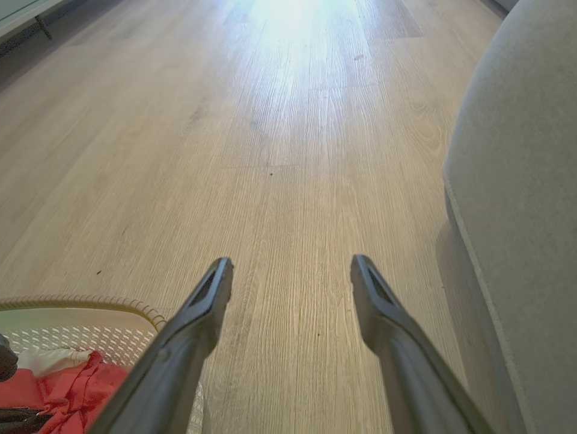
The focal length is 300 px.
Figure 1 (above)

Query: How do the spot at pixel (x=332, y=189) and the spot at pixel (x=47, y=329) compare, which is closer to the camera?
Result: The spot at pixel (x=47, y=329).
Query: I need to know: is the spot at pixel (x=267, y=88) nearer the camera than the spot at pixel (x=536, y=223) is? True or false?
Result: False.
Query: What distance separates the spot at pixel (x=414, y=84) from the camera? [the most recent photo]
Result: 76.3 centimetres.
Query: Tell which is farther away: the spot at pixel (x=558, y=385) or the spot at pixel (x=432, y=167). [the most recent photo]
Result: The spot at pixel (x=432, y=167).
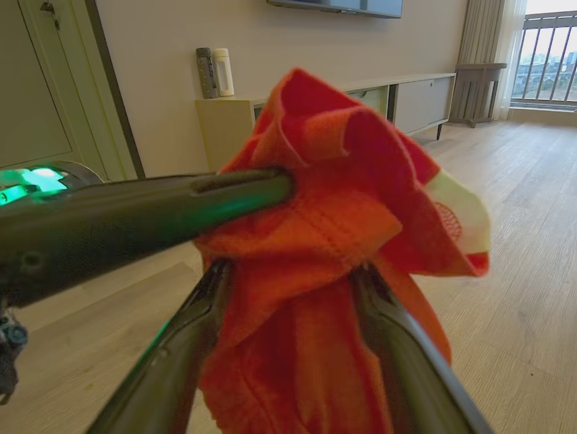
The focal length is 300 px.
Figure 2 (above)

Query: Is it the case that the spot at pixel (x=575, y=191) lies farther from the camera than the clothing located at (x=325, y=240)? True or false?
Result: True.
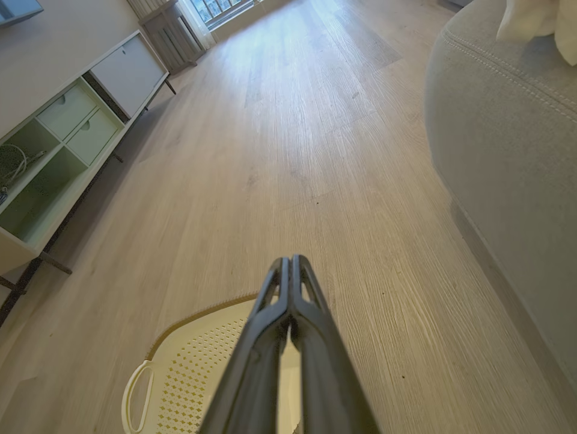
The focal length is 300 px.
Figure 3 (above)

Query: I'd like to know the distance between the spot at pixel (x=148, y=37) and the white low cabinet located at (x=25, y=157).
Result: 236.6 centimetres.
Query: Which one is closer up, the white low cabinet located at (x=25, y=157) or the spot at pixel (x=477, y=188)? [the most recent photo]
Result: The spot at pixel (x=477, y=188).
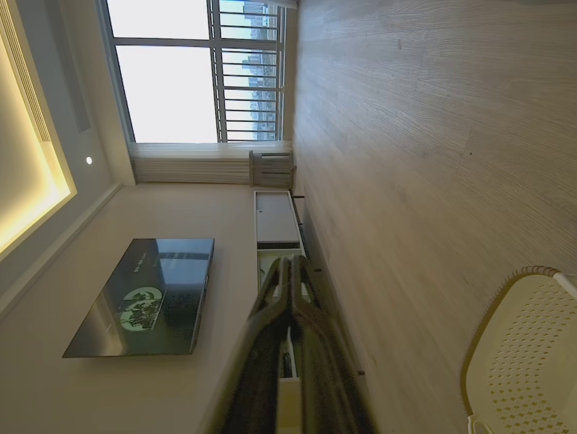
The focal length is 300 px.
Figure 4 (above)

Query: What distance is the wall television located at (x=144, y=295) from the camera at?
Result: 218.6 centimetres.
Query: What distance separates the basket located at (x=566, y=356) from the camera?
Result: 43.4 centimetres.
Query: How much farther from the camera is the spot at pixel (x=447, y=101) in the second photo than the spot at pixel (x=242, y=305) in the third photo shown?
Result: 188.6 centimetres.
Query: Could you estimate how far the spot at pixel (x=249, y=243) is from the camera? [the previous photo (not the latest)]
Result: 83.7 centimetres.
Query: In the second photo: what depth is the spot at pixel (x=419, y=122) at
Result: 216.8 centimetres.
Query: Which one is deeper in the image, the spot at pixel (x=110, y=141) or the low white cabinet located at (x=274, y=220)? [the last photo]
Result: The spot at pixel (x=110, y=141).
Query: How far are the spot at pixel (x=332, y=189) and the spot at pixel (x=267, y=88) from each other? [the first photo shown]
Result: 45.0 centimetres.
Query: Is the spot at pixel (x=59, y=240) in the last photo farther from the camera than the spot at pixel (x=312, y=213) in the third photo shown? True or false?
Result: True.
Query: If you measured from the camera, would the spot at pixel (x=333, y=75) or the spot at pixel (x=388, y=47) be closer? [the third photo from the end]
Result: The spot at pixel (x=333, y=75).
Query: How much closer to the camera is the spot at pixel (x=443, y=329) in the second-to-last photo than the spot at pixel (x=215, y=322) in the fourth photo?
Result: 157.2 centimetres.
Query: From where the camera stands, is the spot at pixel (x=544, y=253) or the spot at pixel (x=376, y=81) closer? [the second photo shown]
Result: The spot at pixel (x=544, y=253).
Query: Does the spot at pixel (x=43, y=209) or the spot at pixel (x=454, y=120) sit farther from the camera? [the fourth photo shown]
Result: The spot at pixel (x=43, y=209).
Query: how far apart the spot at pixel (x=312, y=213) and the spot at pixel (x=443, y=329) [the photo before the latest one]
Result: 41.8 centimetres.
